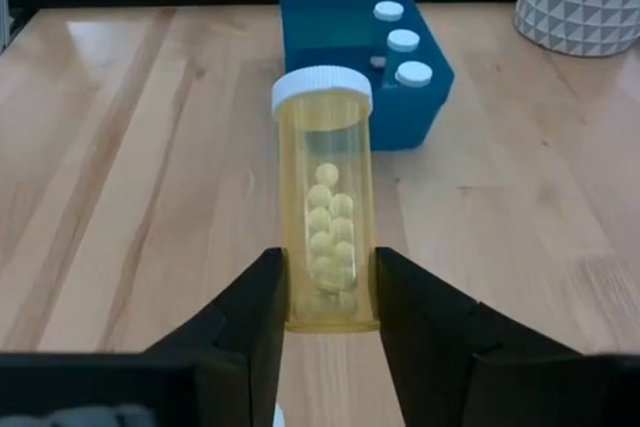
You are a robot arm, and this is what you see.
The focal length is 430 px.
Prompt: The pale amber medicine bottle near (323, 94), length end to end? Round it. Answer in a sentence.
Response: At full length, the pale amber medicine bottle near (323, 94) measures close to 6 cm.

